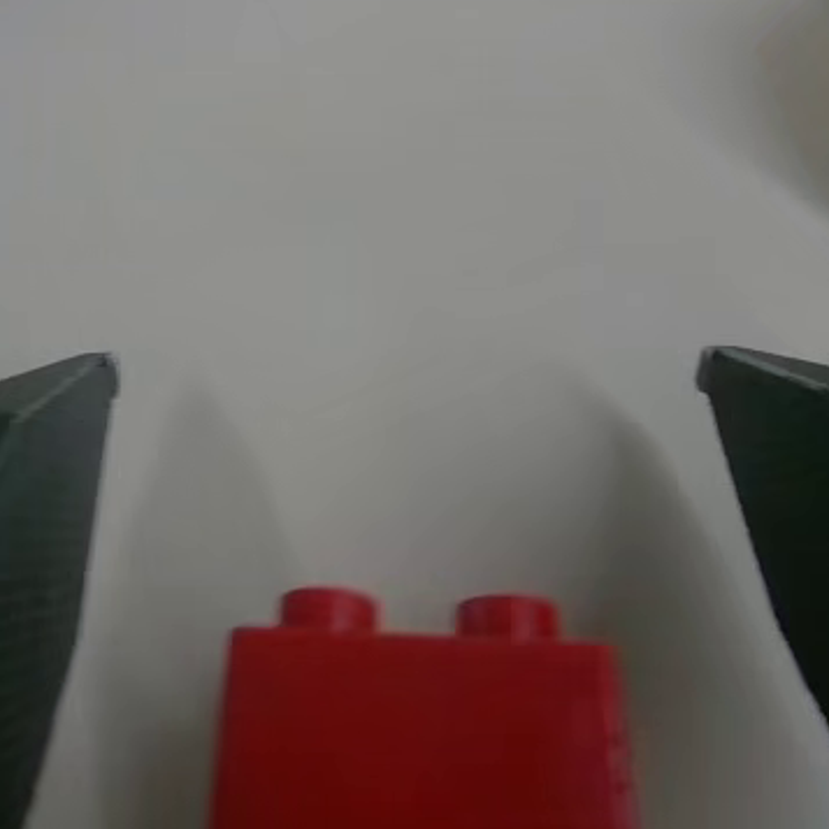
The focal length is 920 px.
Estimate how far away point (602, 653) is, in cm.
7.7
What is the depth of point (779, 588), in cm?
8.3
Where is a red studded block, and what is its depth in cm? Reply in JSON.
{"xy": [416, 741], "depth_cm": 7.5}
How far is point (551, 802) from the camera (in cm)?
7.2
